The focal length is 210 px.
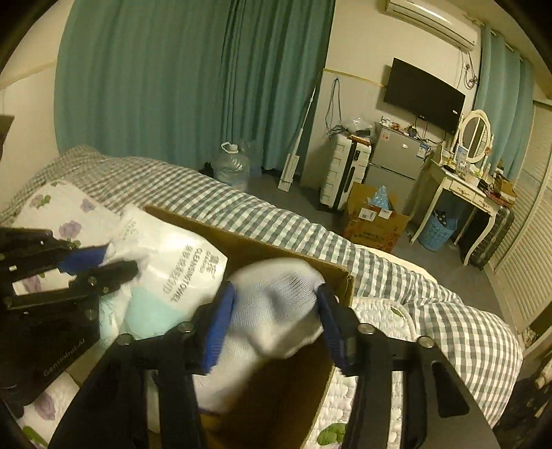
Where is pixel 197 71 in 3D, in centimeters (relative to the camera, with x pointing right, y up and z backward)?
(-63.4, 129.5, -127.7)

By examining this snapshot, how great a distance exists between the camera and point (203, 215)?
0.348 metres

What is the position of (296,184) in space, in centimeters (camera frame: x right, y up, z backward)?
(21.0, 46.5, -206.9)

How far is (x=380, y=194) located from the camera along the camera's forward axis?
1.298 metres

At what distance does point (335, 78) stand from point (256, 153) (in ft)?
3.415

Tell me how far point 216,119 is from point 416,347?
219.8 cm

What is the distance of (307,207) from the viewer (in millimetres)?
1771

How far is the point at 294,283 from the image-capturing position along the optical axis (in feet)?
0.368

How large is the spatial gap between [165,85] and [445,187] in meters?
2.181

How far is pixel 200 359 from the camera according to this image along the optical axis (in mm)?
61

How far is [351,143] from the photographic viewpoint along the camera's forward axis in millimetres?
1340

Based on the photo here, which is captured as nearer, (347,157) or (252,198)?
(252,198)

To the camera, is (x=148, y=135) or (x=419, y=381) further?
(x=148, y=135)

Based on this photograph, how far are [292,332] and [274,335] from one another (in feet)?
0.034

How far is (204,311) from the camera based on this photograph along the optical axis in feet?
0.291

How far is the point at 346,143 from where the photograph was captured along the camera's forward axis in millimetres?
1350

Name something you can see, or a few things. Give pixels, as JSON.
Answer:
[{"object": "white mesh sock", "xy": [276, 304]}]

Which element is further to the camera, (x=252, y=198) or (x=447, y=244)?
(x=447, y=244)
